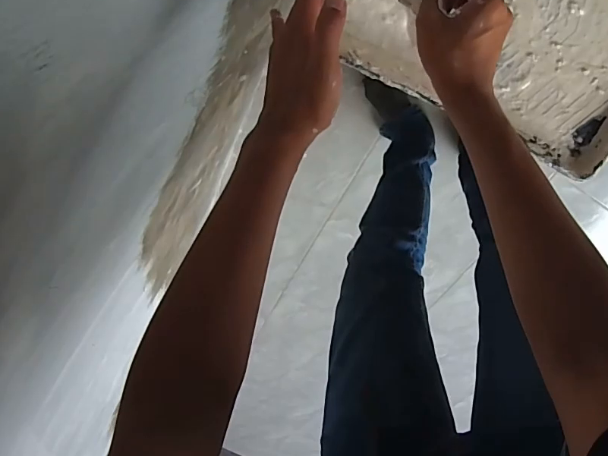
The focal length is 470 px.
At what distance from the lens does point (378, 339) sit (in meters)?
0.591

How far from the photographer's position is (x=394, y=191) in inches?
32.24

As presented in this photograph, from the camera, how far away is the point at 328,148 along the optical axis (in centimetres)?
111.0

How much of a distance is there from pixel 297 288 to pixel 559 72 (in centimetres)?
111.3

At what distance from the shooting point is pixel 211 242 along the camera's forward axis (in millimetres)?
326

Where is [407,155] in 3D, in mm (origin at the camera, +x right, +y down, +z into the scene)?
(201, -141, 886)

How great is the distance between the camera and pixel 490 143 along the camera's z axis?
0.324 m

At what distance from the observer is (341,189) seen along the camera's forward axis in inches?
45.78

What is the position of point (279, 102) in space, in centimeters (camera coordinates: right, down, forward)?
(-1.9, -9.5, 34.4)

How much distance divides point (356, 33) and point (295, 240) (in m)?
0.860

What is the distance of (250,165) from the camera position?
0.340m

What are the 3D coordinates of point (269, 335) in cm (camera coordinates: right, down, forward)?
(-12.7, 38.3, 163.6)

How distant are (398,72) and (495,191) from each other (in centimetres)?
17.5

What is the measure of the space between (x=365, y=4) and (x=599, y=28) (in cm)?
24.9

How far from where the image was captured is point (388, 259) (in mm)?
662

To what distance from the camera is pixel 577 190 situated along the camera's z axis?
955 millimetres
